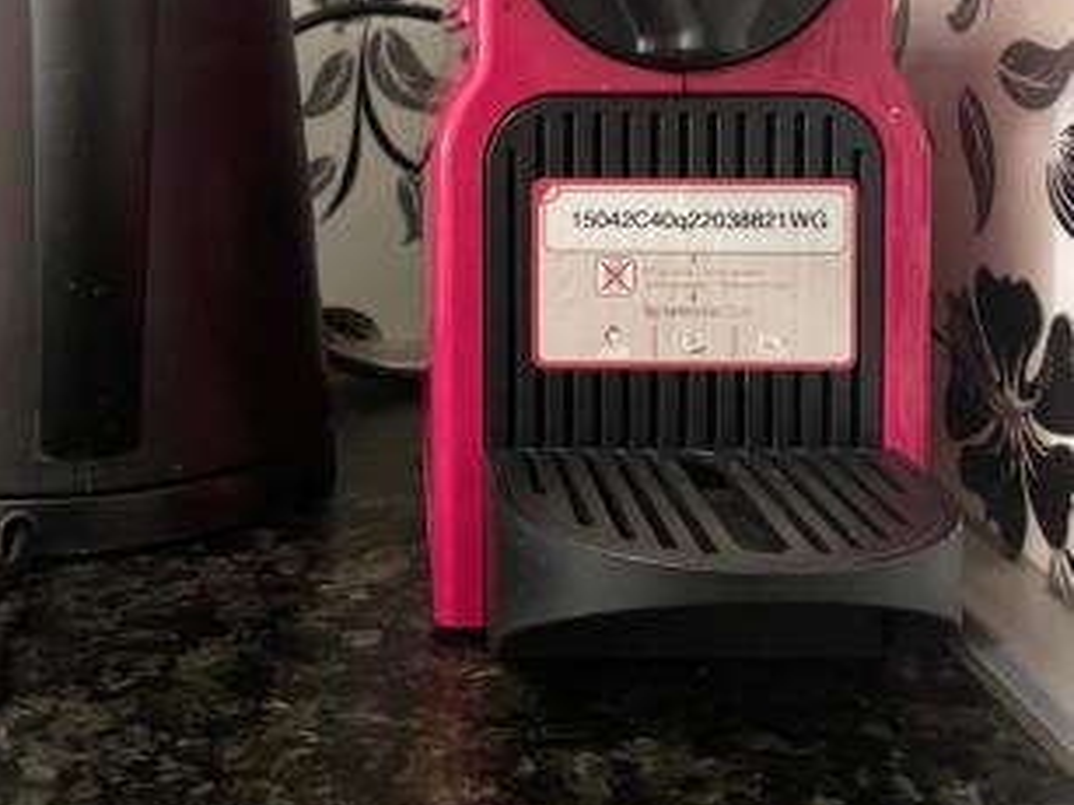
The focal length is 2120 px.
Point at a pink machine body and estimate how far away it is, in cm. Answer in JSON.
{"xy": [568, 64], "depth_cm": 52.5}
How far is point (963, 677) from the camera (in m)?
0.516
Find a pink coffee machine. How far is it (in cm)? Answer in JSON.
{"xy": [680, 204], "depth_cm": 52.5}
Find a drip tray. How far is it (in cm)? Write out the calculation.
Pixel: (715, 551)
Opposite edges: (491, 551), (960, 547)
Size in the image = √((960 − 491)² + (551 − 547)²) = 469 px
Actual size ≈ 10.6 cm
Depth = focal length × actual size / size in the image = 2120 × 10.6 / 469 = 47.9 cm
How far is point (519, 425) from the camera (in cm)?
52.6
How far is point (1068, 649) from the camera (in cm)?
51.3
